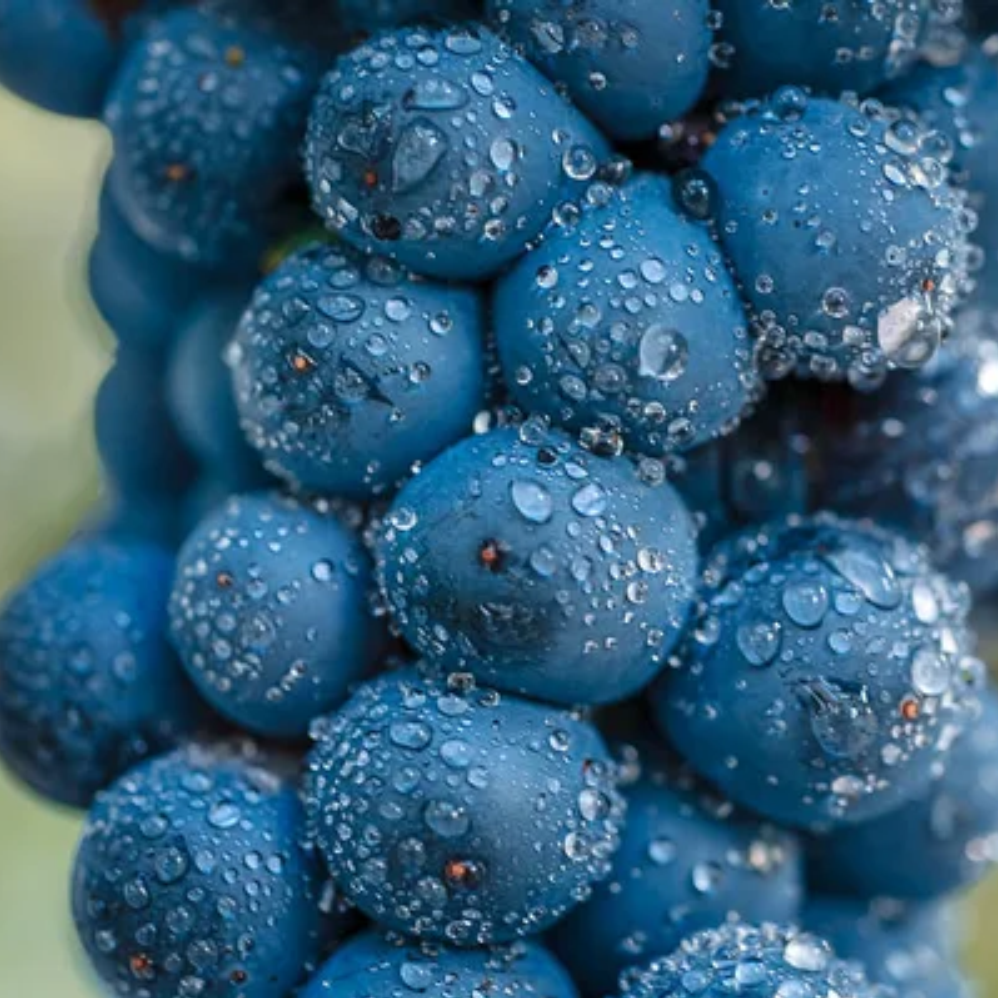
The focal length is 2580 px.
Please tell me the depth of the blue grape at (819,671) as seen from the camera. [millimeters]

114

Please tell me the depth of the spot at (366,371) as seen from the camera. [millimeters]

114

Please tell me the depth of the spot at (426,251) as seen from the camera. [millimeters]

114

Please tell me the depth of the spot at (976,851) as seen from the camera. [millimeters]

129

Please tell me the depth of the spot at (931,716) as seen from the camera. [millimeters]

117

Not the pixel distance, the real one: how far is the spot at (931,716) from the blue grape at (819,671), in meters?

0.006

